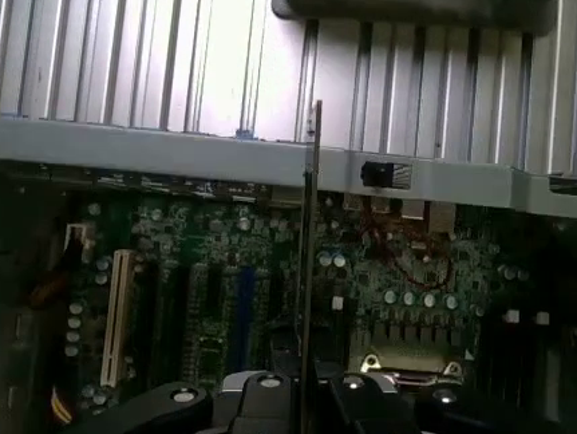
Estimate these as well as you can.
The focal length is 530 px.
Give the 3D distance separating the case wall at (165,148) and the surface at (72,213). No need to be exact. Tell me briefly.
Approximately 173mm.
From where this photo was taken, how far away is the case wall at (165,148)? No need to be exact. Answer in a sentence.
I'd estimate 199mm.
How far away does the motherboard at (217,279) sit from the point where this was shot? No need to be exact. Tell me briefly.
Roughly 348mm from the viewpoint.
